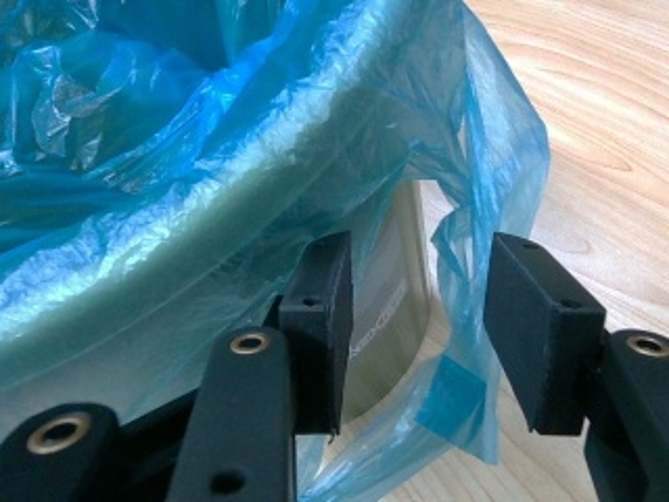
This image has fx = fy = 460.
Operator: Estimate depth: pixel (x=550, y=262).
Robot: Estimated at 8.4 cm.
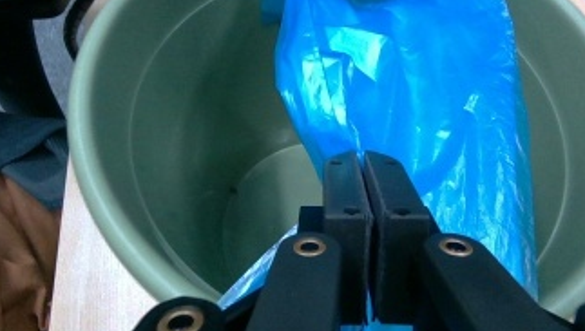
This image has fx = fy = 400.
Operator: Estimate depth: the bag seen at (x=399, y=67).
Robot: Estimated at 14.0 cm.
